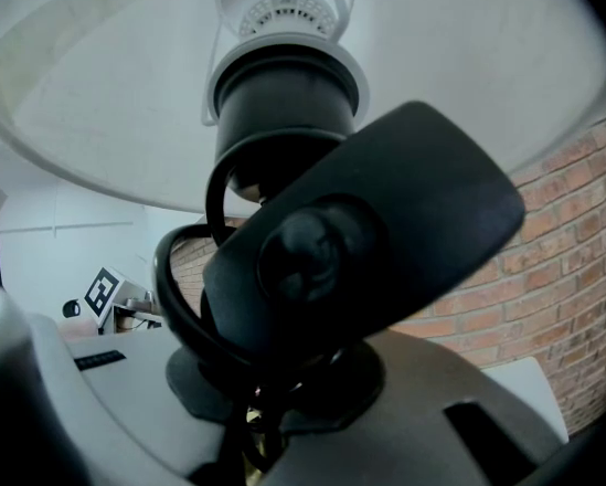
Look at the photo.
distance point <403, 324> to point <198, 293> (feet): 5
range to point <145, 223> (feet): 6
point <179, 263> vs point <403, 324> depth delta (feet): 3
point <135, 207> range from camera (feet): 6
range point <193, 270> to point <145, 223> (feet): 6
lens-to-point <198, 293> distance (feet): 4
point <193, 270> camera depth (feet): 4
